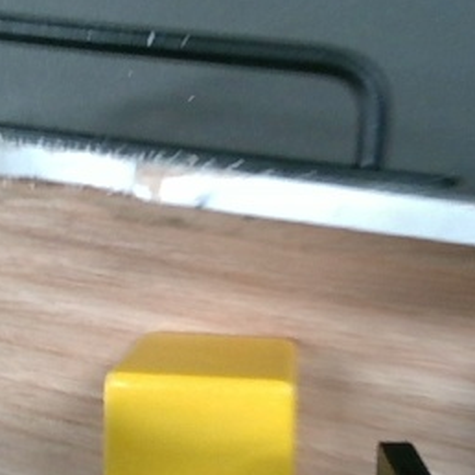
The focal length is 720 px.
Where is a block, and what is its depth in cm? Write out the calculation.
Location: (201, 446)
Opposite edges: (103, 444), (295, 450)
Apparent size = √((295 - 103)² + (450 - 444)²) = 192 px
Actual size ≈ 4.5 cm
Depth = focal length × actual size / apparent size = 720 × 4.5 / 192 = 16.9 cm
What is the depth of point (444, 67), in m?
0.323
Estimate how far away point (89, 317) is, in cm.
23.4
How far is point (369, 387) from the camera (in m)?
0.226
